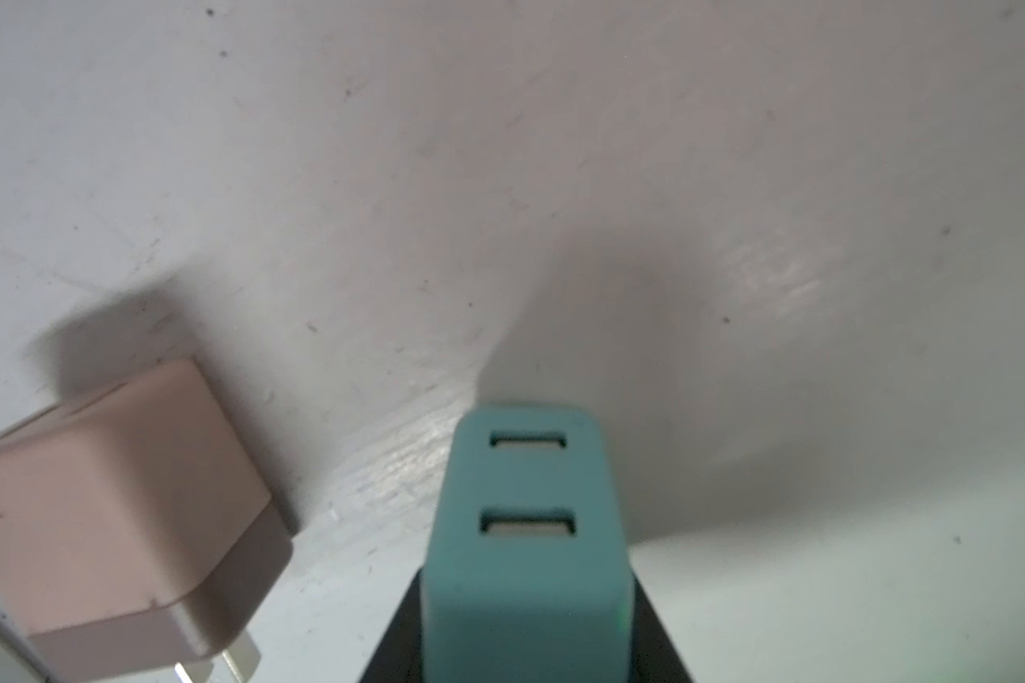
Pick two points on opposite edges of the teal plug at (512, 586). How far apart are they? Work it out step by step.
True span ~ 2.6 cm
Edges: (420, 586), (633, 586)
Apparent span = 633 - 420 = 213 px
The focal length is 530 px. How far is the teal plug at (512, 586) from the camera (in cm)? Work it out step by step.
Depth = focal length * true span / apparent span = 530 * 2.6 / 213 = 6.5 cm
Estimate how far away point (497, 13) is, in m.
0.078
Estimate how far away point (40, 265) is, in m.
0.100
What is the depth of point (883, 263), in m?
0.082
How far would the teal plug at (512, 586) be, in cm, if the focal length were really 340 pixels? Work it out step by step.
Depth = focal length * true span / apparent span = 340 * 2.6 / 213 = 4.2 cm
